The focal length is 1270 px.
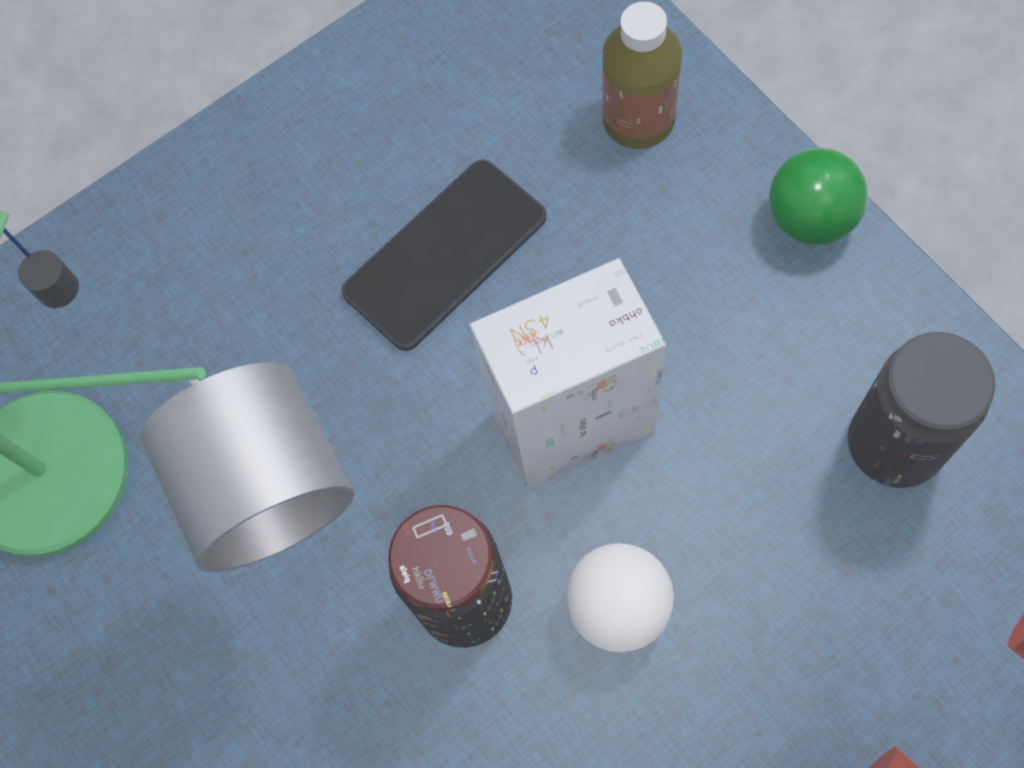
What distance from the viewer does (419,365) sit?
88.8 cm

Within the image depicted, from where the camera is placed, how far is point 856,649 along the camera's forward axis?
0.803 metres

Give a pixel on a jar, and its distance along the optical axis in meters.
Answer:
[921, 409], 0.724 meters

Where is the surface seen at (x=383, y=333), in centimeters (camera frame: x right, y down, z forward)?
(-9.0, -3.6, 89.1)

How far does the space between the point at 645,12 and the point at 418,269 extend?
0.235 metres

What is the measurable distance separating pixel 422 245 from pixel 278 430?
0.304m

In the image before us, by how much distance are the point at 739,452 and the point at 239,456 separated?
0.366 meters

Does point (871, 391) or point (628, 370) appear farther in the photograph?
point (871, 391)

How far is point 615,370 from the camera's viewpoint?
71.1 centimetres

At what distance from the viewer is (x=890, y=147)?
1.746 meters

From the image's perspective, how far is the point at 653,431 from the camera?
0.857 meters

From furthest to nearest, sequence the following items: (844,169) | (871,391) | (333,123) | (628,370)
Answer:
(333,123) > (844,169) > (871,391) > (628,370)

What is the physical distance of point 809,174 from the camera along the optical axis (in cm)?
84.7

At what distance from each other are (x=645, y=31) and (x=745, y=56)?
3.403ft

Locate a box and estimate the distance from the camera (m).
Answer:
(572, 372), 0.707 m

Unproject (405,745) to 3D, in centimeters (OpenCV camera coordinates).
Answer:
(-6.7, 22.9, 80.1)

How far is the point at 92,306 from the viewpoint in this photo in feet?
3.022

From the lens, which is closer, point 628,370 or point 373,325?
point 628,370

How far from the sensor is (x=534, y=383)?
27.81 inches
